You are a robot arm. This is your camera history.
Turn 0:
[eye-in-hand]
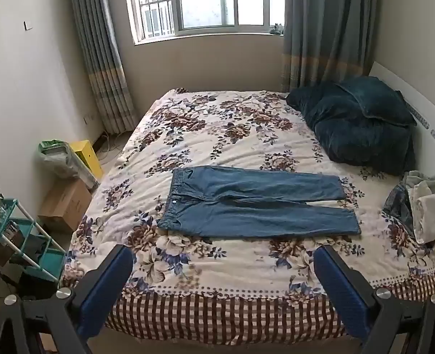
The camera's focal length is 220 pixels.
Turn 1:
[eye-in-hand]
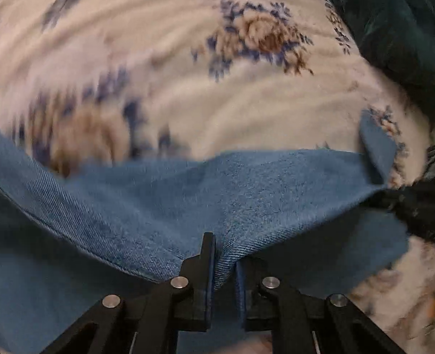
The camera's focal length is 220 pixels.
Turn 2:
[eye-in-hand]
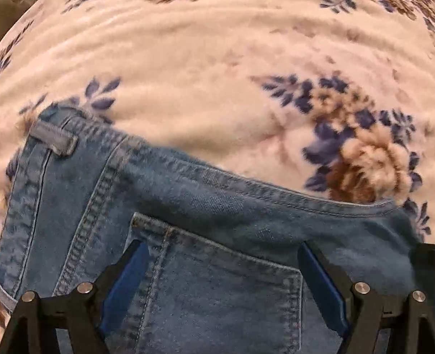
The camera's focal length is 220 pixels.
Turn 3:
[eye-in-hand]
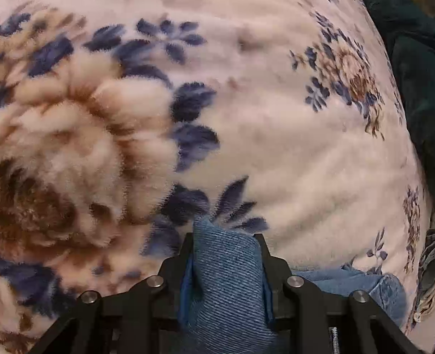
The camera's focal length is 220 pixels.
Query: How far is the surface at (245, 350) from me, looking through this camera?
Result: 0.07 m
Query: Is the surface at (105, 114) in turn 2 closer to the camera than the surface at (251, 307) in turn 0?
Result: yep
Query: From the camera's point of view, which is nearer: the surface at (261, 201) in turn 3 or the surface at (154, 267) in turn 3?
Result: the surface at (154, 267) in turn 3
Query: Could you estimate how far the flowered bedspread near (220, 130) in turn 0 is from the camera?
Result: 1.48 m
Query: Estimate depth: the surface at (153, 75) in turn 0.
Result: 2.10 m
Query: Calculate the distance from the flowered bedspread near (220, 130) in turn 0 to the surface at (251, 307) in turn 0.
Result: 1.11 m
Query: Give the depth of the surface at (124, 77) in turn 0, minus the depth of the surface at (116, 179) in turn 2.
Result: 1.92 m
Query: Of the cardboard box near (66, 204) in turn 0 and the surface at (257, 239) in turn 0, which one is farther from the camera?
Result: the cardboard box near (66, 204) in turn 0
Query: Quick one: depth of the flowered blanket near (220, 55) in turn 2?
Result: 0.17 m
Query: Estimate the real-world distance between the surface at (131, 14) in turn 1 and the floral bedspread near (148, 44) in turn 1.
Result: 0.07 m
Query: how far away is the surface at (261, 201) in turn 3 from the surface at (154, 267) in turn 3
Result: 0.07 m
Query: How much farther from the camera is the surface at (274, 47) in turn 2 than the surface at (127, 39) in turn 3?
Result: 0.08 m
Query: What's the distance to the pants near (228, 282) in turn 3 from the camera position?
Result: 0.09 m
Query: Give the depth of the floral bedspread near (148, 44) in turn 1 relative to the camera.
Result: 0.25 m
